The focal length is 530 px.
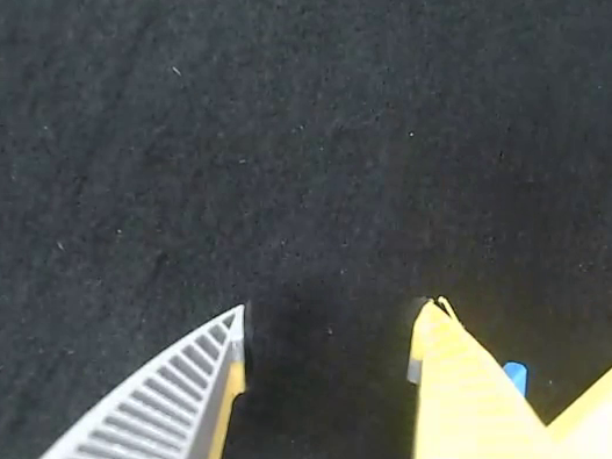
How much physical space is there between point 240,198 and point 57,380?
0.219 ft

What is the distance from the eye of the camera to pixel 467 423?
0.298ft

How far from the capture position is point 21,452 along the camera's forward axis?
128 mm

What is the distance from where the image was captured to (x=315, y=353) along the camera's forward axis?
0.474ft

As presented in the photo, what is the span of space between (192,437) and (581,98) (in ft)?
0.497

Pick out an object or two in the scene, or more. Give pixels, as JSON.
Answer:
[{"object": "blue triangle", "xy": [516, 378]}]

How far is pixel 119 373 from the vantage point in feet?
0.440

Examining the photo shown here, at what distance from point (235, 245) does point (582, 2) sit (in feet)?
0.437

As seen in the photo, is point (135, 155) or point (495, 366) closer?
point (495, 366)

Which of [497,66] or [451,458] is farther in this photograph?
[497,66]

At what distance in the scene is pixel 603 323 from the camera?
16.2cm

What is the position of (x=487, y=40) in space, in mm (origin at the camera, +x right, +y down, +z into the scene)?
(55, -57, 165)

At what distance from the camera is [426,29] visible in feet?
0.530

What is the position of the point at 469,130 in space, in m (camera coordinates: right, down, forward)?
(0.048, -0.029, 0.160)

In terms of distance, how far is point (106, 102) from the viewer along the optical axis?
5.56 inches

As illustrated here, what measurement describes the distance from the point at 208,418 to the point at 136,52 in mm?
101

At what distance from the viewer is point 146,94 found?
144mm
